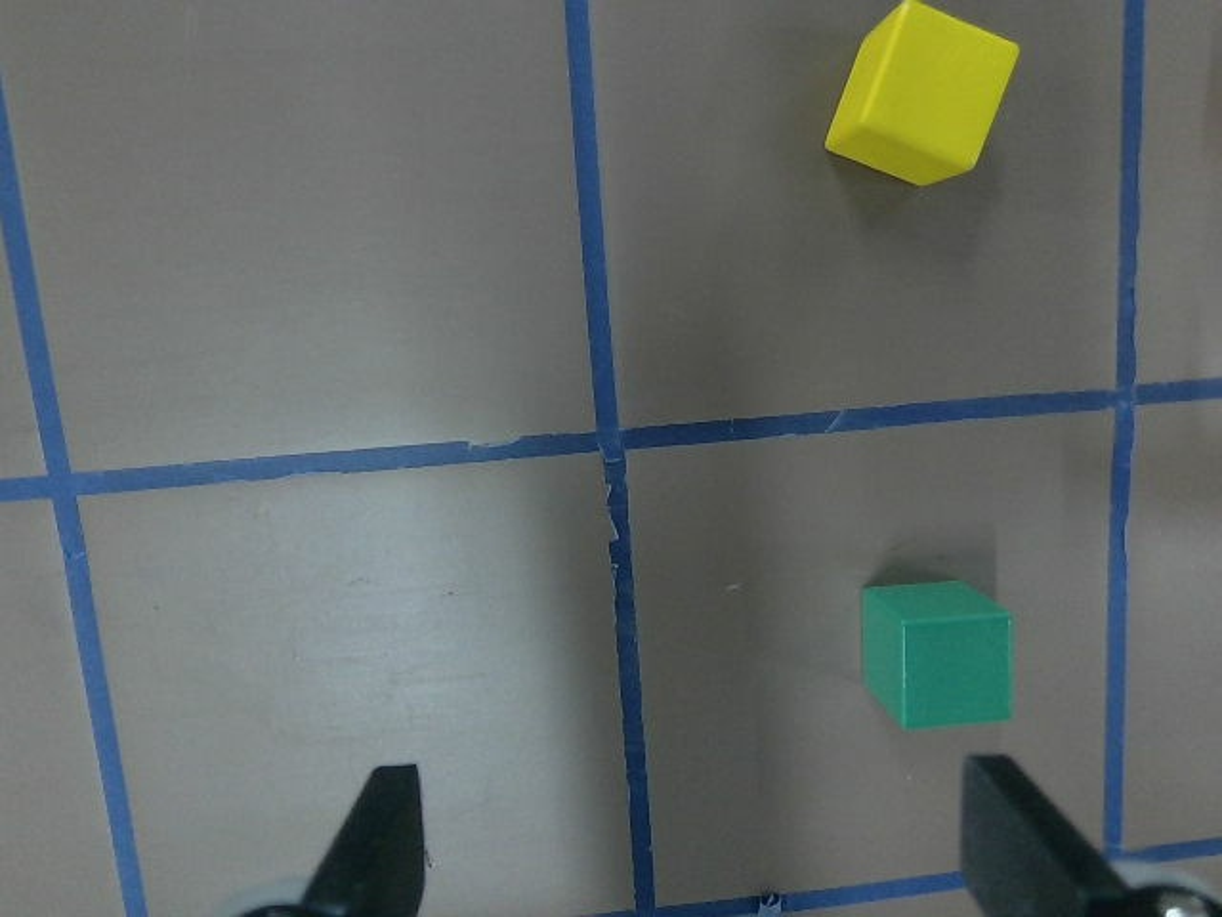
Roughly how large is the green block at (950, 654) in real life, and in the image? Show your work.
Real size ≈ 6.5 cm
Edge pixels: (863, 659), (1011, 651)
Apparent size = √((1011 - 863)² + (659 - 651)²) = 148 px
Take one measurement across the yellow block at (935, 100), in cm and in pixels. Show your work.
Real size ≈ 5.9 cm
Edge pixels: (854, 68), (991, 122)
Apparent size = √((991 - 854)² + (122 - 68)²) = 147 px
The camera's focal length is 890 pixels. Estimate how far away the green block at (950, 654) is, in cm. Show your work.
Distance = focal length · real size / apparent size = 890 · 6.5 / 148 = 39.1 cm
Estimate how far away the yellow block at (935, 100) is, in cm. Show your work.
Distance = focal length · real size / apparent size = 890 · 5.9 / 147 = 35.7 cm
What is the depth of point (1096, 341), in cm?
40.7
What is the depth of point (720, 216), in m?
0.39
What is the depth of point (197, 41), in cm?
35.7
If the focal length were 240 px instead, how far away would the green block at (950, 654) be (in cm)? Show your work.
Distance = focal length · real size / apparent size = 240 · 6.5 / 148 = 10.5 cm
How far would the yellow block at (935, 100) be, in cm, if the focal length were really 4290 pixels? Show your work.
Distance = focal length · real size / apparent size = 4290 · 5.9 / 147 = 172.2 cm
